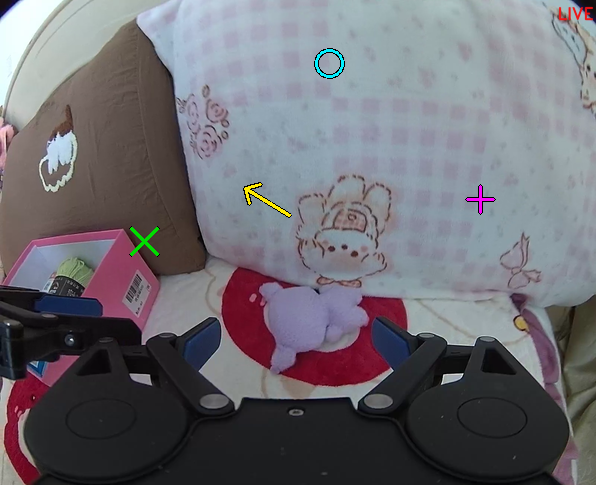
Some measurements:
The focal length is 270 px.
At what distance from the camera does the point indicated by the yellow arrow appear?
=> 28.2 cm.
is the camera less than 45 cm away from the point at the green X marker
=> Yes.
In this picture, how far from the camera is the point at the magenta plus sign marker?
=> 22.5 cm.
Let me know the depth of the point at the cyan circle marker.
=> 19.2 cm.
